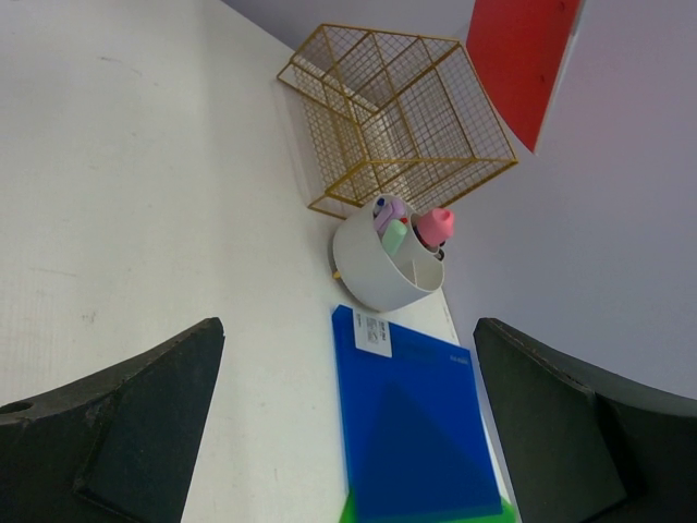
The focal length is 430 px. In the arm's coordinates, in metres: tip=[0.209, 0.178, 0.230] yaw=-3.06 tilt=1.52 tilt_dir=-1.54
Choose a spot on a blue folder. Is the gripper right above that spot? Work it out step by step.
Blue folder: at (419, 467)
Where the gripper would land: (91, 461)
Gap right in the image ~ 0.355 m
Gap up in the image ~ 0.049 m
Image right, in the arm's axes = (cos(yaw), sin(yaw)) = (cos(-3.06), sin(-3.06)) = (-0.997, -0.082)
Image up, in the arm's axes = (-sin(yaw), cos(yaw)) = (0.082, -0.997)
Move = gap right * image right + gap up * image up = 0.355 * (-0.997, -0.082) + 0.049 * (0.082, -0.997) = (-0.350, -0.078) m
Target = tip + move = (0.209, 0.178) + (-0.350, -0.078) = (-0.141, 0.100) m
Distance to move = sqrt((-0.350)**2 + (-0.078)**2) = 0.359 m
Lined up (within 0.02 m)? 0.359 >= 0.02, so no
